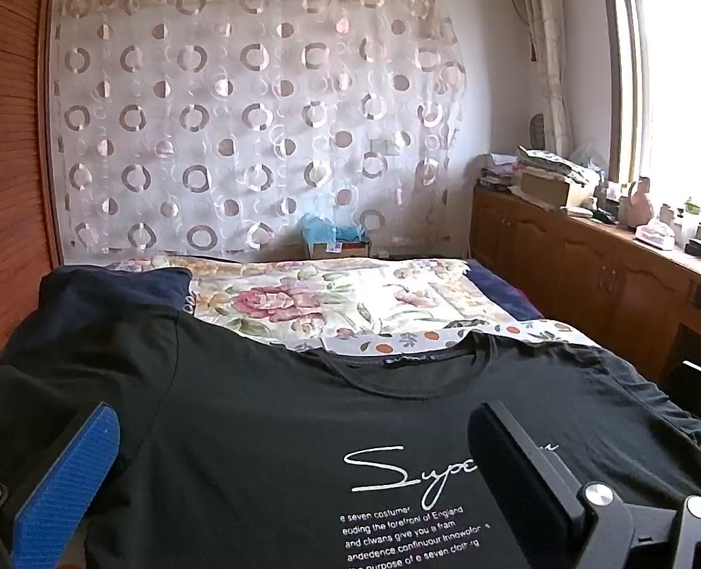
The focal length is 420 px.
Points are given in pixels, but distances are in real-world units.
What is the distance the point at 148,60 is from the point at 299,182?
1005mm

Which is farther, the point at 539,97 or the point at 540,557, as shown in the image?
the point at 539,97

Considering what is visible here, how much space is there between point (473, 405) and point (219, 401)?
22.6cm

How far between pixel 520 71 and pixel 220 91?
5.722 feet

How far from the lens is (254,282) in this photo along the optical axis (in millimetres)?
1318

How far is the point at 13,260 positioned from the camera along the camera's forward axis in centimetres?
81.8

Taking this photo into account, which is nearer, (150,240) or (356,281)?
(356,281)

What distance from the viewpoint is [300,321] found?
1081 millimetres

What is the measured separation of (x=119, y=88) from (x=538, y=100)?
229.3 centimetres

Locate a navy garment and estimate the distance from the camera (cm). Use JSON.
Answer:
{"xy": [113, 289], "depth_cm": 33.2}

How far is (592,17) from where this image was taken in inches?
62.64

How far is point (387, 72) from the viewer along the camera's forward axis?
78.06 inches

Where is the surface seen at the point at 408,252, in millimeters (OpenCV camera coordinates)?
(323, -176, 2320)

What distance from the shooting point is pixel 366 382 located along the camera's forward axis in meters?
0.392

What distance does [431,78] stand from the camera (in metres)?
2.044

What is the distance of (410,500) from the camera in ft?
0.841

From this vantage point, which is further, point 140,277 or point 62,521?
point 140,277

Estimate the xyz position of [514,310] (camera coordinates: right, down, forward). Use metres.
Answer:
(0.517, 0.078, 1.243)
